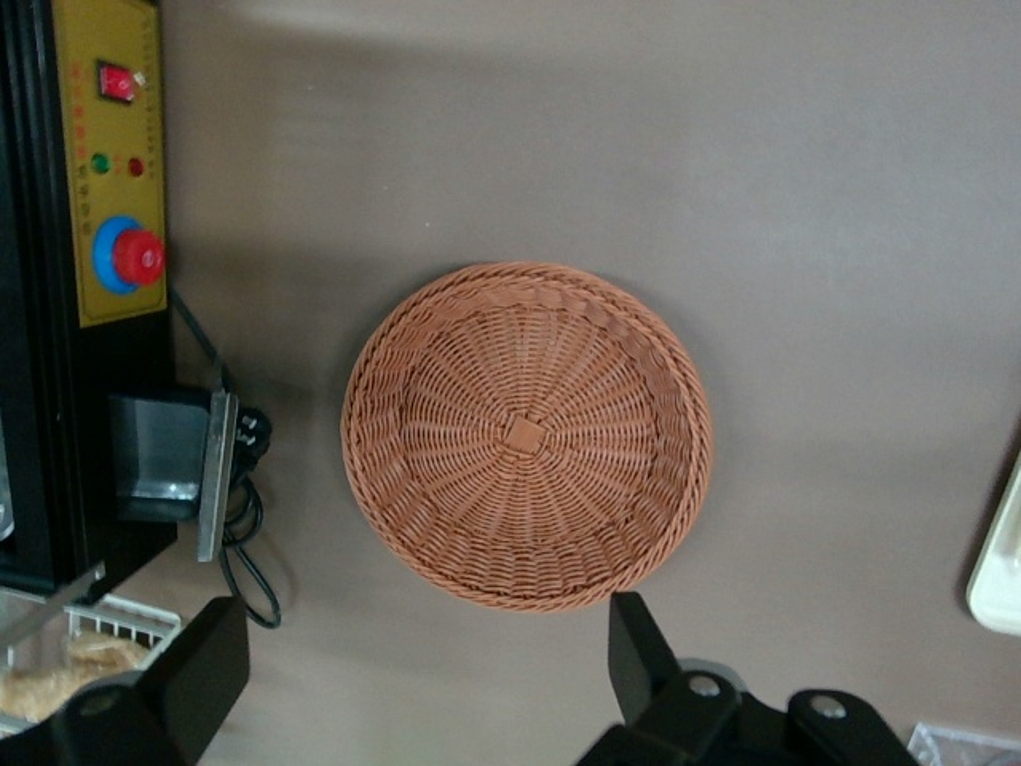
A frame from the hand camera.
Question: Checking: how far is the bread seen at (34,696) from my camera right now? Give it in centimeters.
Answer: 61.7 cm

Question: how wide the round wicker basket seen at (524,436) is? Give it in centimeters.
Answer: 28.7 cm

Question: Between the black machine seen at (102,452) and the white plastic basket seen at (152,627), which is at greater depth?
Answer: the white plastic basket

